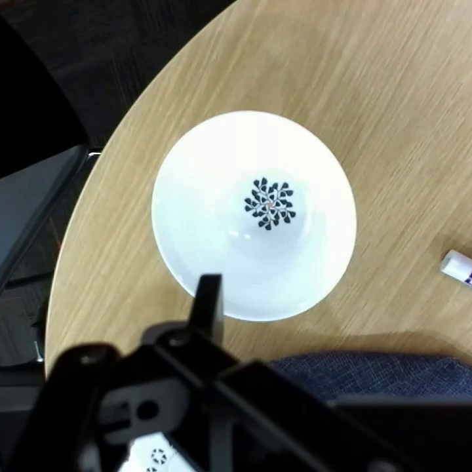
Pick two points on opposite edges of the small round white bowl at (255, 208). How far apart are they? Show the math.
Real size ≈ 14.5 cm
Edges: (163, 163), (346, 267)
Size in pixels = sqrt((346 - 163)^2 + (267 - 163)^2) = 210 px
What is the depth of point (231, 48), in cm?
36.4
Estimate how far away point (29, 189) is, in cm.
75.1
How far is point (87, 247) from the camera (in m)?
0.441
